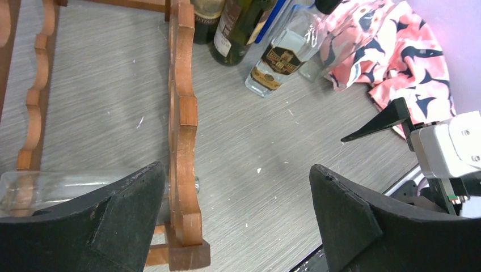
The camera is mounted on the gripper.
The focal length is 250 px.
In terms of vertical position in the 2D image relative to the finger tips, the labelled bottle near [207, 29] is further up.
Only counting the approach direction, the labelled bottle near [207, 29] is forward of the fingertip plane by 38.0 cm.
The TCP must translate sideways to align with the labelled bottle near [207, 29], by 6.0 cm to the left.
